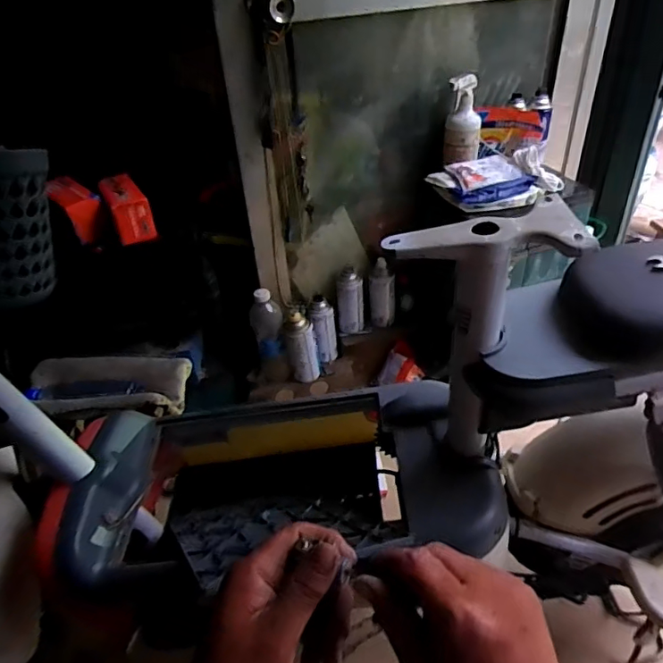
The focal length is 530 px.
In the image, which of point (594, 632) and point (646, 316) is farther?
point (594, 632)

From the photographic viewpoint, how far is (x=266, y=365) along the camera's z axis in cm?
114.0

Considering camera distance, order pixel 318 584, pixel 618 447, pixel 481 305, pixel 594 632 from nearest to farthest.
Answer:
pixel 318 584
pixel 481 305
pixel 618 447
pixel 594 632

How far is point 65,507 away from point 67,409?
218mm

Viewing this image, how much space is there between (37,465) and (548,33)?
46.68 inches

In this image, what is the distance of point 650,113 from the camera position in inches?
47.04

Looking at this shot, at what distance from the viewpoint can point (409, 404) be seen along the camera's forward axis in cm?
73.2

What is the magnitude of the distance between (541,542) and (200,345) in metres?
0.778

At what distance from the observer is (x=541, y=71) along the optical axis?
105.9 centimetres

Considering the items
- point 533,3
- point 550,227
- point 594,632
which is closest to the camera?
point 550,227

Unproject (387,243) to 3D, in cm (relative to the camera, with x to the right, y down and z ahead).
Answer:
(5.4, -8.5, 50.1)

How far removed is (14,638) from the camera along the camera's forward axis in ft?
2.339

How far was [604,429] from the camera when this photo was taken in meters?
0.659

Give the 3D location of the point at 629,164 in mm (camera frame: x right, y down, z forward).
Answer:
(752, -421, 1274)

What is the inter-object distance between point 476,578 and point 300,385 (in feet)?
2.821

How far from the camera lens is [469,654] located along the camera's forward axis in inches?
11.74

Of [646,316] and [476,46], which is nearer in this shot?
[646,316]

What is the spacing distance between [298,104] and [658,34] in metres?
0.874

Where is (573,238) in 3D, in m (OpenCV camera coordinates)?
(0.212, -0.082, 0.448)

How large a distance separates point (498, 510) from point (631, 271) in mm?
308

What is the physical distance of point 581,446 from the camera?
2.220 ft

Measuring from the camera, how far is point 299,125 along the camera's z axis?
947 millimetres

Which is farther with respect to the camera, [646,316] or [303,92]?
[303,92]
